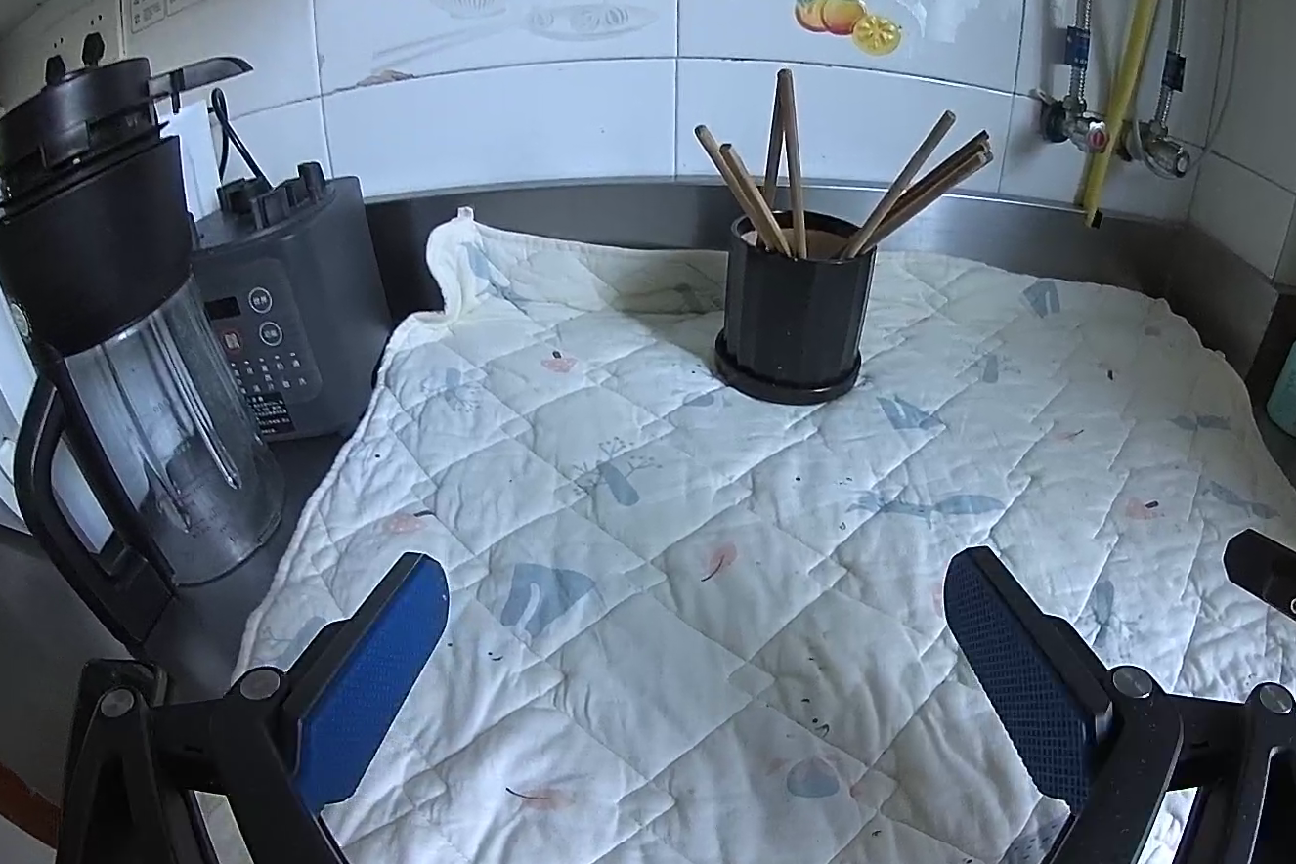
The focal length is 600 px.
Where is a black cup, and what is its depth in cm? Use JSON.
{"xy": [787, 345], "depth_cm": 40.7}
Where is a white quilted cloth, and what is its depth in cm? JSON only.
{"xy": [700, 724], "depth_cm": 22.5}
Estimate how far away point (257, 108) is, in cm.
41.9
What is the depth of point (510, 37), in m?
0.427
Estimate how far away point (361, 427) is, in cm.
38.4
